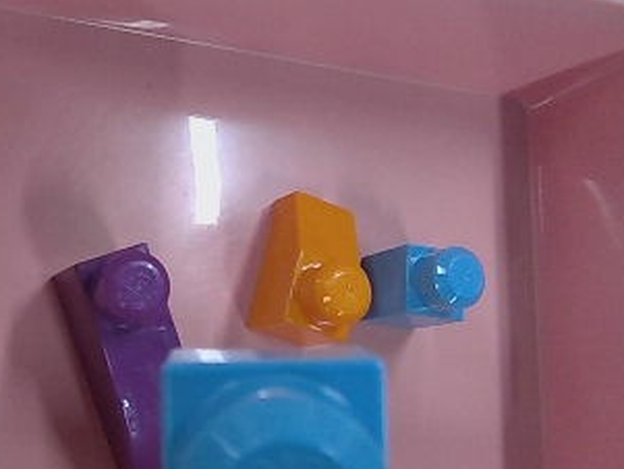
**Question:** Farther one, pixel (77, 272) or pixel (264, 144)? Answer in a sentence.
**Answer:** Between pixel (77, 272) and pixel (264, 144), the greater distance from the camera belongs to pixel (264, 144).

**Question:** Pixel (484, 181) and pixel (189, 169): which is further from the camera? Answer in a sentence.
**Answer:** Of pixel (484, 181) and pixel (189, 169), the more remote from the camera is pixel (484, 181).

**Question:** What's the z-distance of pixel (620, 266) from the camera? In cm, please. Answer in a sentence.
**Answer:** Pixel (620, 266) lies at roughly 47.1 centimeters from the camera.

